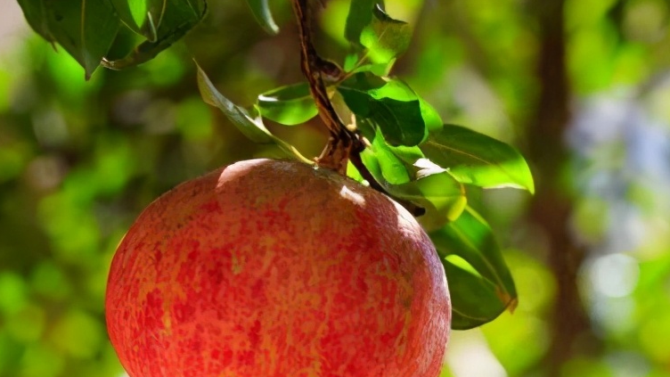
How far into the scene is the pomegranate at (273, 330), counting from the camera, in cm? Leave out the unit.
38.4

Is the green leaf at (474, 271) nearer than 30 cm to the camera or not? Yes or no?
No.

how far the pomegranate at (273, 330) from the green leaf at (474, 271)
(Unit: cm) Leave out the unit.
9.5

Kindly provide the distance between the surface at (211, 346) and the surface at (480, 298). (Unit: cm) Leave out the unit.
10.1

